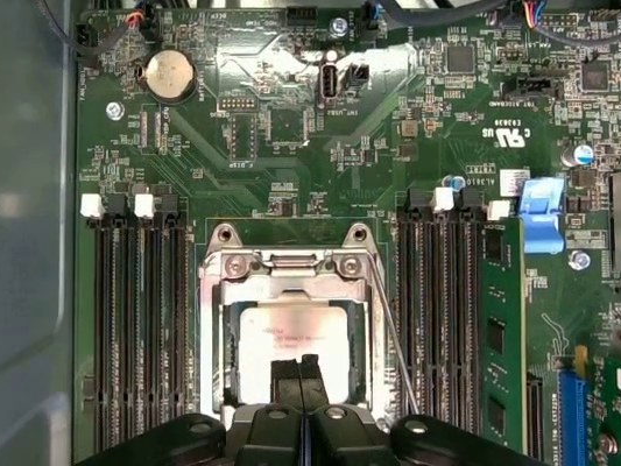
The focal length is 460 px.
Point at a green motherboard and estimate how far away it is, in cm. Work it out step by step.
Position in the image: (327, 148)
Edges: (77, 231), (610, 237)
Size in pixels = √((610 − 77)² + (237 − 231)²) = 533 px
True size ≈ 22.3 cm
Depth = focal length × true size / size in pixels = 460 × 22.3 / 533 = 19.2 cm
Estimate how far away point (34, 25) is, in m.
0.164
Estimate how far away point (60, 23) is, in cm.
18.2
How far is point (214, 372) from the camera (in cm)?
18.7
